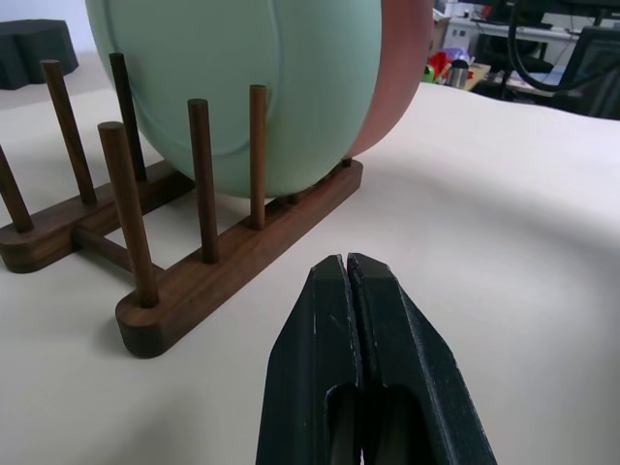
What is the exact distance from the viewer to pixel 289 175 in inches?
8.15

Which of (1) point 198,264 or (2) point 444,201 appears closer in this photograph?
(1) point 198,264

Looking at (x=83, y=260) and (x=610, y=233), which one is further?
(x=610, y=233)

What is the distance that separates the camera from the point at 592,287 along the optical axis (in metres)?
0.226

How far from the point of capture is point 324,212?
26.1cm

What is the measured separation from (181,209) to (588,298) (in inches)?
10.06

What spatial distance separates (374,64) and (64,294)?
0.603 feet

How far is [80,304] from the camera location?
7.09 inches

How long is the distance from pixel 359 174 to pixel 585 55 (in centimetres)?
116.4

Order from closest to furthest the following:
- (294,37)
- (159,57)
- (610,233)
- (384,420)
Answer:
1. (384,420)
2. (294,37)
3. (159,57)
4. (610,233)

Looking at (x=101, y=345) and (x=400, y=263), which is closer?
(x=101, y=345)

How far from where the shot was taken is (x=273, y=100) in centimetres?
17.7

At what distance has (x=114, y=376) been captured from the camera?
0.151m

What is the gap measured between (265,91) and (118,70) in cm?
10.0

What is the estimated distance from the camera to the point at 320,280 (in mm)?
79

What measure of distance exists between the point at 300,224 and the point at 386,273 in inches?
6.09

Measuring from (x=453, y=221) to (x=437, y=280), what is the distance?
75 mm

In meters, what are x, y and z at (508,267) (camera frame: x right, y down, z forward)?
(0.122, 0.021, 0.234)

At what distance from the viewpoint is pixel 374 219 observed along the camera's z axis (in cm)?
26.8

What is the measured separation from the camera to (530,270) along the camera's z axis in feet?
0.767

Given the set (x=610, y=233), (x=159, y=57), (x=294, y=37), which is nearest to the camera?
(x=294, y=37)

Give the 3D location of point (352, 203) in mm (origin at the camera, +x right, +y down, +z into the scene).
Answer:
(31, -22, 284)

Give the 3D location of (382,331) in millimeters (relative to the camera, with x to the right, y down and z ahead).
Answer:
(13, 17, 67)
